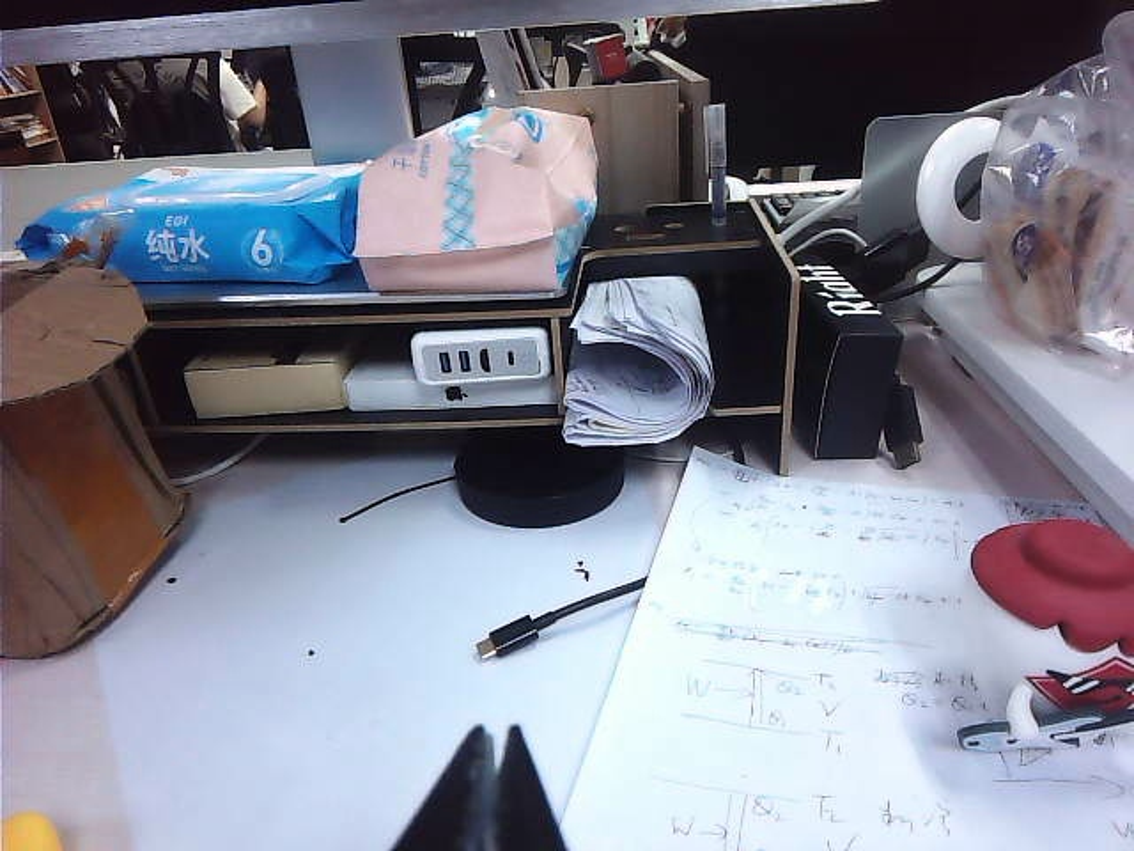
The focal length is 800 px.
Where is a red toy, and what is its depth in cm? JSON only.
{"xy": [1064, 575], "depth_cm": 26.9}
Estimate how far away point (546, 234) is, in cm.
41.3
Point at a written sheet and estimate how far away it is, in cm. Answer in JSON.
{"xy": [833, 674], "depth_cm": 32.9}
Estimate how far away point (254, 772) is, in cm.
30.4
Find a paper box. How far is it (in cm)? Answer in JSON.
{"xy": [71, 481], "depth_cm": 36.3}
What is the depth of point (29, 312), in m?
0.339
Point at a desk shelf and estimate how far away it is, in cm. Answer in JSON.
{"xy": [479, 314], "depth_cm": 43.4}
